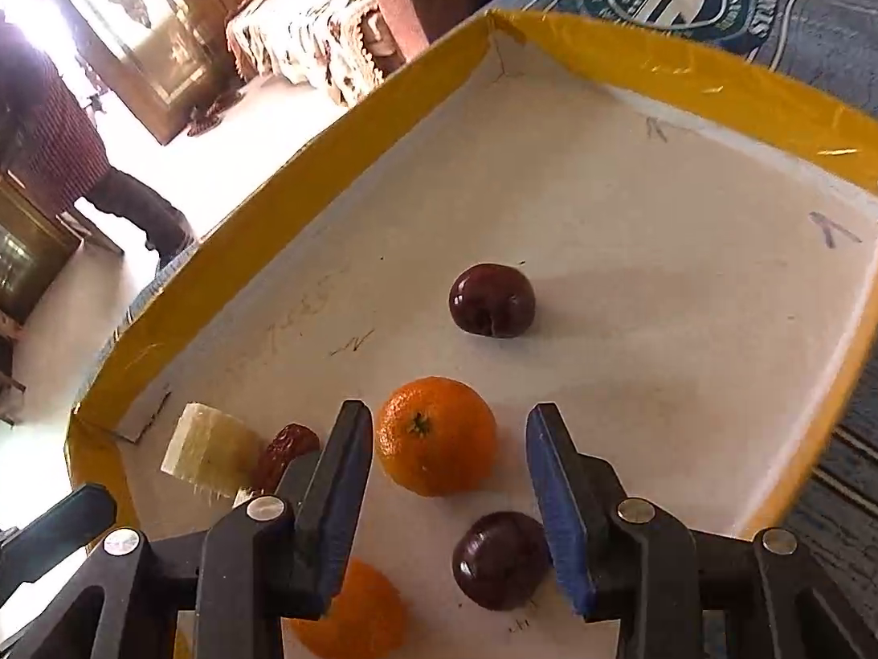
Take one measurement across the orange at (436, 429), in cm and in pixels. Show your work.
Physical span: about 3.7 cm
Endpoints: (436, 376), (436, 497)
Span in pixels = 497 - 376 = 121 px
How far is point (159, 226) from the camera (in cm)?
170.4
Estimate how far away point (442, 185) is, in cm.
22.7
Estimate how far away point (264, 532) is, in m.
0.070
